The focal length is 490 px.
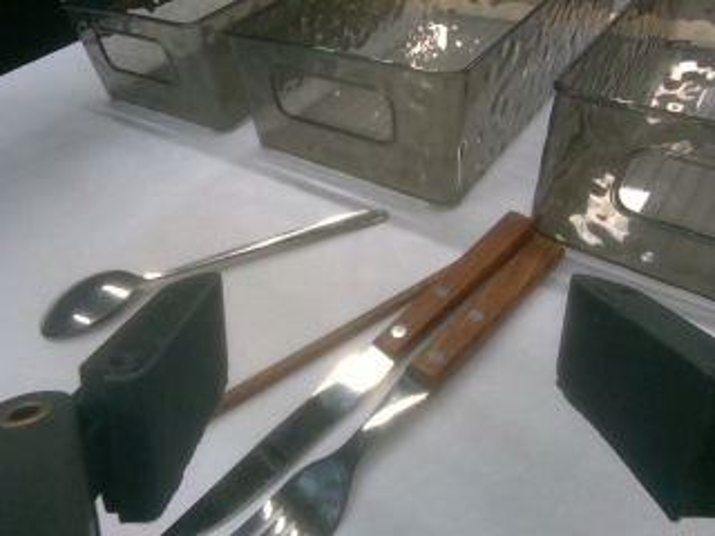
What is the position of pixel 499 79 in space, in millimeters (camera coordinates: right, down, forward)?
(71, -94, 243)

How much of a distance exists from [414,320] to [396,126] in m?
0.101

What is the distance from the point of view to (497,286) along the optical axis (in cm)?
21.0

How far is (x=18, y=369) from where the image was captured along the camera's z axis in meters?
0.219

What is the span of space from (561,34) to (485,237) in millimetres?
158

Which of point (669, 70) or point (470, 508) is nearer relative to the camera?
point (470, 508)

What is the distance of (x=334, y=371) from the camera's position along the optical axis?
0.664 feet

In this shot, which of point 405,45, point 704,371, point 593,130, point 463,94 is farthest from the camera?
point 405,45

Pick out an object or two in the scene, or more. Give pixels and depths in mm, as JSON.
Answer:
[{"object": "bins", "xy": [401, 101], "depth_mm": 232}]

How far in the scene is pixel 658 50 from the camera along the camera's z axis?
33.9 cm

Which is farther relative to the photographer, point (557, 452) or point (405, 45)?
point (405, 45)

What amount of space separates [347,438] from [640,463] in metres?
0.118

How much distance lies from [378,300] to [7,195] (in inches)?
10.71

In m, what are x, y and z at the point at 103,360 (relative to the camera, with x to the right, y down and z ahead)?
(-0.035, 0.013, 0.066)

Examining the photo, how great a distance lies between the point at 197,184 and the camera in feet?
1.009

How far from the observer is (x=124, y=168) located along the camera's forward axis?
0.329 meters

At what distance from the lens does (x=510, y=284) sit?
0.211 metres

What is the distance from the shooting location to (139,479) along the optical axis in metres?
0.066
